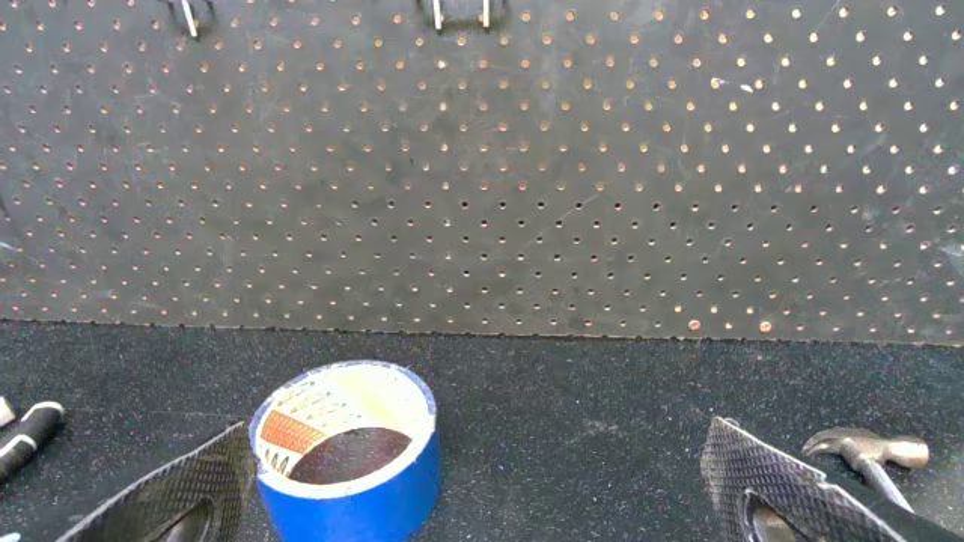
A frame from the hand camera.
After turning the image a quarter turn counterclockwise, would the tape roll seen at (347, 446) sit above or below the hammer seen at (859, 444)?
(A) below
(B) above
A
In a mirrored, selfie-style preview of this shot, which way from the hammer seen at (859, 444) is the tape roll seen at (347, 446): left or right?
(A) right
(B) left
A
